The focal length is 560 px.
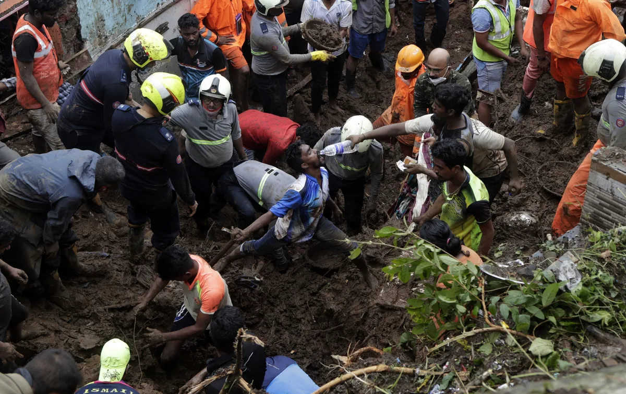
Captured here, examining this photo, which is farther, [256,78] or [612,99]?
[256,78]

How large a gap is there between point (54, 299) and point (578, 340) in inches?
173

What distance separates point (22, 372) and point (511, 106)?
6794mm

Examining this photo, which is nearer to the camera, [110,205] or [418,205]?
[418,205]

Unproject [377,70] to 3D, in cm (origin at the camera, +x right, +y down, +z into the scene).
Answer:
(110, -213, 951)

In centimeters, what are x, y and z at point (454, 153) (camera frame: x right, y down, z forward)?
(108, -33, 428)

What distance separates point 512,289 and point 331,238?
2254mm

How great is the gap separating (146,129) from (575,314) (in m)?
3.73

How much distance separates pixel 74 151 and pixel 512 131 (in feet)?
17.6

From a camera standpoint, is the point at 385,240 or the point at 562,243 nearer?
the point at 562,243

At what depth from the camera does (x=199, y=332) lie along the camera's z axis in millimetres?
4469

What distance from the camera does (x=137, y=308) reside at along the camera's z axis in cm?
503

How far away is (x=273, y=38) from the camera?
23.1ft

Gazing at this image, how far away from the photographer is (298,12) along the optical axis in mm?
8766

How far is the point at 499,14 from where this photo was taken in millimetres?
6793

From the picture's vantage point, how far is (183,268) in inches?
170

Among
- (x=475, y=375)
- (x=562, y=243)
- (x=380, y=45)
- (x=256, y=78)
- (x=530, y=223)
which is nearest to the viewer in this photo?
(x=475, y=375)

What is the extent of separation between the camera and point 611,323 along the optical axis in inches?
126

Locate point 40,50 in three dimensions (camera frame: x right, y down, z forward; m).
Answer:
(-2.79, -1.50, 5.74)

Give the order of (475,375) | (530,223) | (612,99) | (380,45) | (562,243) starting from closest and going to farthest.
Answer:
(475,375) < (562,243) < (612,99) < (530,223) < (380,45)

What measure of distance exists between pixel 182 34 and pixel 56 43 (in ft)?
5.93

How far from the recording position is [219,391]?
3.83 metres

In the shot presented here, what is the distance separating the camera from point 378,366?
3.40m
